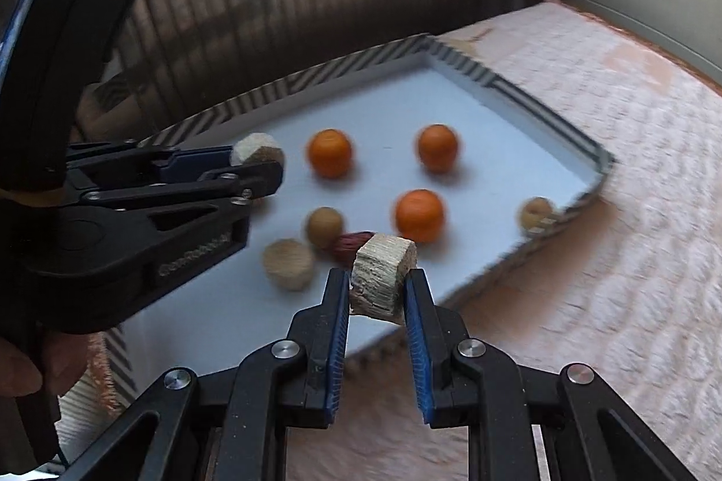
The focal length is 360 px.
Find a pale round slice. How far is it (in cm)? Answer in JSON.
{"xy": [287, 261], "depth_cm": 19.0}
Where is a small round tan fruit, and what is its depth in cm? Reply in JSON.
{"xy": [323, 224], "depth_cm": 19.9}
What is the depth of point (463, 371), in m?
0.071
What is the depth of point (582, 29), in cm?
44.1
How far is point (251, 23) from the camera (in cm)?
36.4
